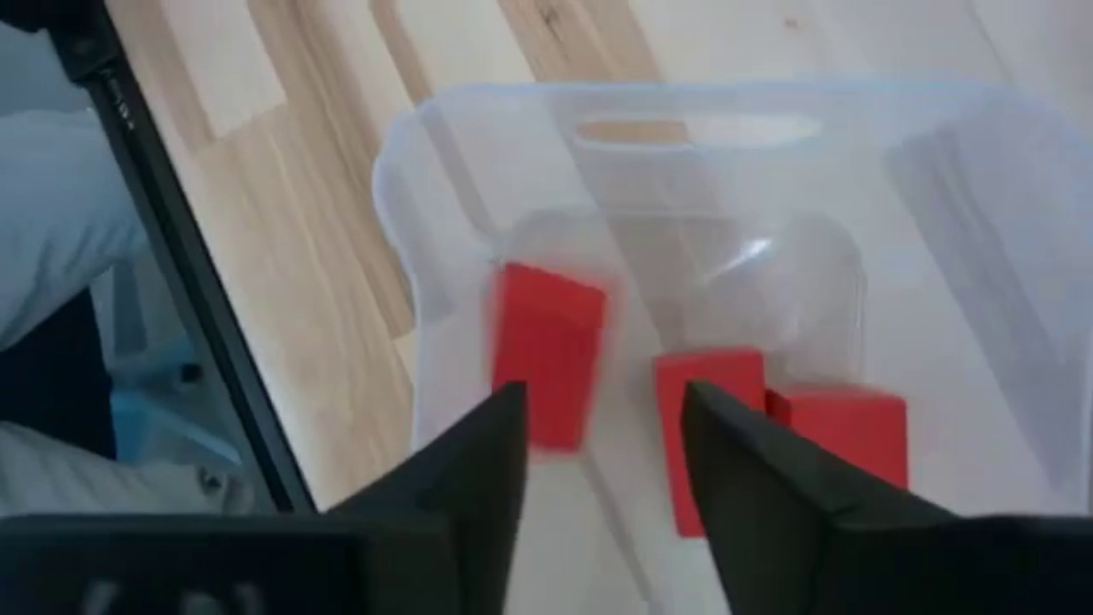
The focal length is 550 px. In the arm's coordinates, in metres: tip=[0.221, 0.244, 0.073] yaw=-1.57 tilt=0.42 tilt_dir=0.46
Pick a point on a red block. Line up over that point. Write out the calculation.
Red block: pixel (730, 366)
Going straight down, the gripper lands at: (629, 370)
Offset right in the picture ≈ 0.029 m
Offset up in the picture ≈ 0.004 m
Picture right, in the arm's axes = (cos(yaw), sin(yaw)) = (cos(-1.57), sin(-1.57)) = (0.001, -1.000)
Picture up, in the arm's axes = (-sin(yaw), cos(yaw)) = (1.000, 0.001)
Move = offset right × picture right + offset up × picture up = 0.029 × (0.001, -1.000) + 0.004 × (1.000, 0.001) = (0.004, -0.029) m
Goal = tip + move = (0.221, 0.244) + (0.004, -0.029) = (0.225, 0.215) m
Length of the move = √(0.004² + (-0.029)²) = 0.029 m
Lined up already (within 0.02 m)? 0.029 ≥ 0.02, so no
